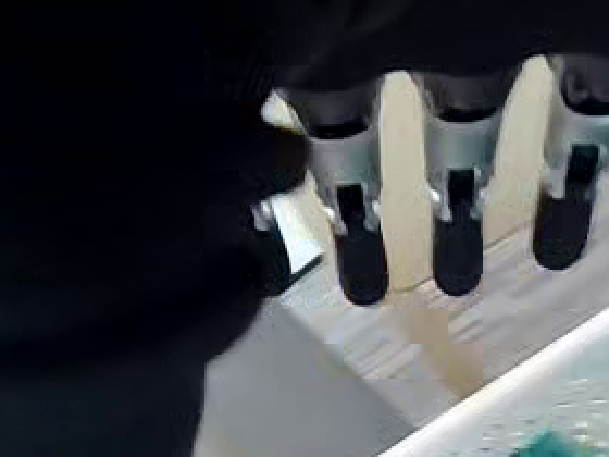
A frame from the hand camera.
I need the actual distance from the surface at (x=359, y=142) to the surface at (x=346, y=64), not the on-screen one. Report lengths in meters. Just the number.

0.067

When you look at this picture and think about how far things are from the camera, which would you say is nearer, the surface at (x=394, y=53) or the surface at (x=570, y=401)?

surface at (x=394, y=53)

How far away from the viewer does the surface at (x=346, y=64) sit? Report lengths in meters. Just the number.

0.080

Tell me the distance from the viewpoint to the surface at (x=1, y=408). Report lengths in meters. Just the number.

0.063

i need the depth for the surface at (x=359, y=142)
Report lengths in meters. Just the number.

0.147

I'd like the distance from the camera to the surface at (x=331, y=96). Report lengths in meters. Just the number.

0.129

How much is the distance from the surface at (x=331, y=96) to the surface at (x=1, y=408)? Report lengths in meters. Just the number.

0.083

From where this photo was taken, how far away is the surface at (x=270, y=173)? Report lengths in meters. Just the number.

0.069

